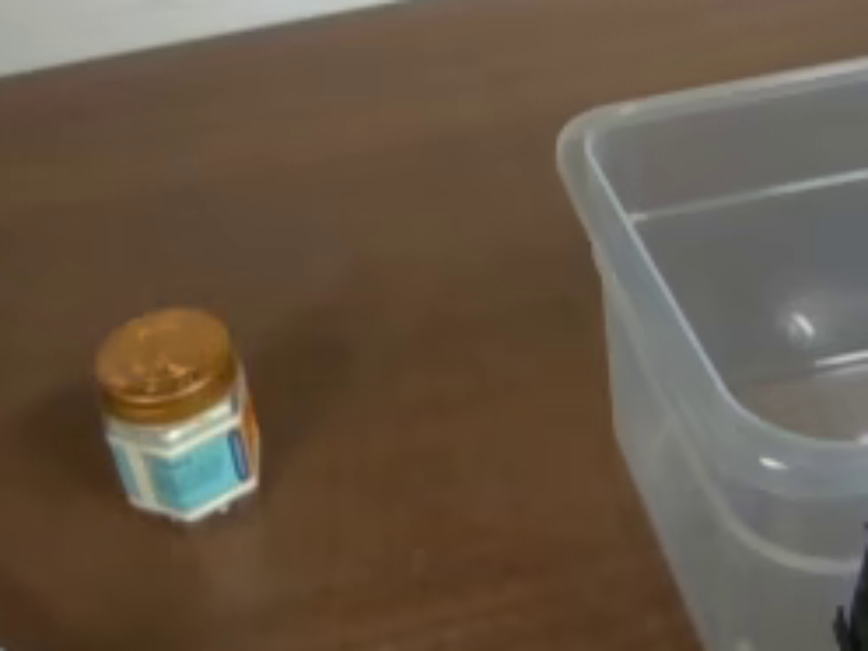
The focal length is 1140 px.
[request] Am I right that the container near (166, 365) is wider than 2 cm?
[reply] Yes
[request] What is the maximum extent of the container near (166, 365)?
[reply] It's about 6.2 cm long.
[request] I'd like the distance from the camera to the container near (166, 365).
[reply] It's roughly 31.4 cm from the lens.
